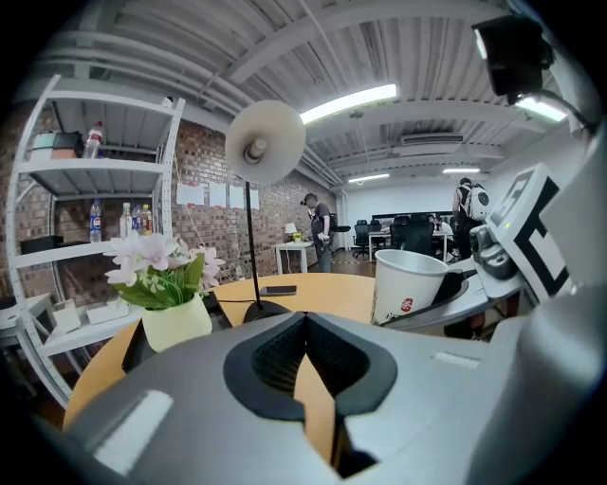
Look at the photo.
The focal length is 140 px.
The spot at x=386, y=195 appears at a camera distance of 414.6 centimetres.
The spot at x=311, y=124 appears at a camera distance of 208.2 centimetres.
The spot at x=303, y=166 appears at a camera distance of 326.3 centimetres.
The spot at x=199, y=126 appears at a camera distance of 116.0 centimetres.
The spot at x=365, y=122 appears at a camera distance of 179.3 centimetres.
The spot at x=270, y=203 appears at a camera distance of 226.4 centimetres.
